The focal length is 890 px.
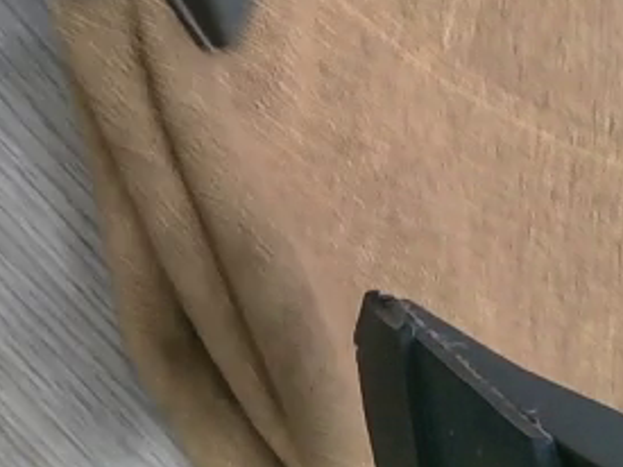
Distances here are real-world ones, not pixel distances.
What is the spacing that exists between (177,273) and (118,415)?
0.04 metres

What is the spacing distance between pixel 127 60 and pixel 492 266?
0.12 meters

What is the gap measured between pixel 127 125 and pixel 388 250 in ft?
0.26

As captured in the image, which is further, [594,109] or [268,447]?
[594,109]

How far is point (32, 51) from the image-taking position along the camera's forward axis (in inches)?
7.44

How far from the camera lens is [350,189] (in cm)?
22.7

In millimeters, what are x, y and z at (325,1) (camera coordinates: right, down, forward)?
(3, -59, 227)

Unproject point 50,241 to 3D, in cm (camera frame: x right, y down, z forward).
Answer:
(-5.7, 0.2, 18.9)

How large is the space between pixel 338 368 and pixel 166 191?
0.189ft

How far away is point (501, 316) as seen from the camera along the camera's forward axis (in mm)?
248

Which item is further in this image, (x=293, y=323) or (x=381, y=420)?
(x=293, y=323)

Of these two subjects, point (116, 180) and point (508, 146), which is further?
point (508, 146)

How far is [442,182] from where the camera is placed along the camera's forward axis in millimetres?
242

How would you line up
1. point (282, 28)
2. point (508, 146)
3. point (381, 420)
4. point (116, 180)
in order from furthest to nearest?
point (508, 146), point (282, 28), point (116, 180), point (381, 420)

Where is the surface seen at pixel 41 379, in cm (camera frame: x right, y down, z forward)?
(-5.8, 3.2, 18.6)

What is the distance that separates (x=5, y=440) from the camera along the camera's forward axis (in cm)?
18.1

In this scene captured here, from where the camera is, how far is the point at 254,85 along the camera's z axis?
0.699ft

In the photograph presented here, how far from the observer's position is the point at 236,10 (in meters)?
0.15

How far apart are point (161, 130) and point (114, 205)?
0.02 metres

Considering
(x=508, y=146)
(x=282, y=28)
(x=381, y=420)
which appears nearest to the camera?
(x=381, y=420)

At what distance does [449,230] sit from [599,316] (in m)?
0.06

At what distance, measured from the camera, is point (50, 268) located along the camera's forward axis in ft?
0.62

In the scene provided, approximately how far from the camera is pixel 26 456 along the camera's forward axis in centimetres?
18.3
